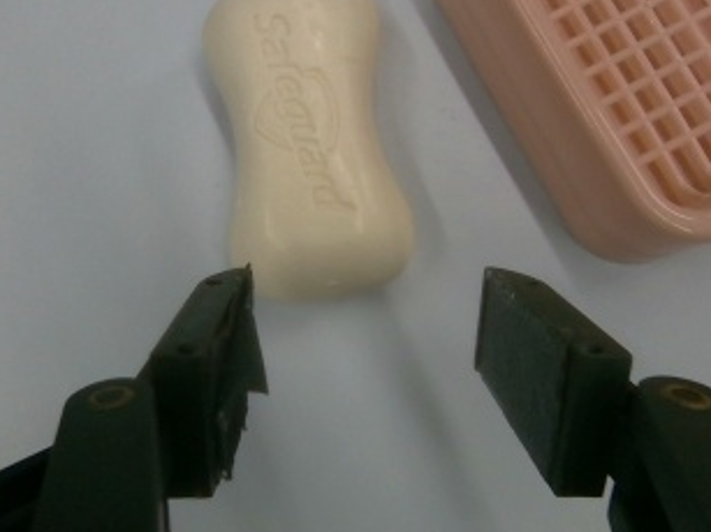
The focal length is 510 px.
[request] Which is the far one, point <459, 176> or point <559, 121>?
[reply] point <459, 176>
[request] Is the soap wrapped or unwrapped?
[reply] The soap is unwrapped.
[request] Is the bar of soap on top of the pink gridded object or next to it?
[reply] Next to it, on the left
[request] Could you work out the distance between point <540, 209> and the pink grid soap dish at <695, 102> (mm)? Leave out the unit.
[reply] 53
[request] Depth estimate for the pink grid soap dish at <695, 102>, please. Measure in mm. Leave out the unit.
[reply] 156
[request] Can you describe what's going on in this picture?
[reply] A cream bar of soap with lettering pressed into it lies on a plain, pale surface, with part of a pink plastic item with a grid top to its right. Two dark gripper fingers reach in from the bottom of the view, with nothing held between them.
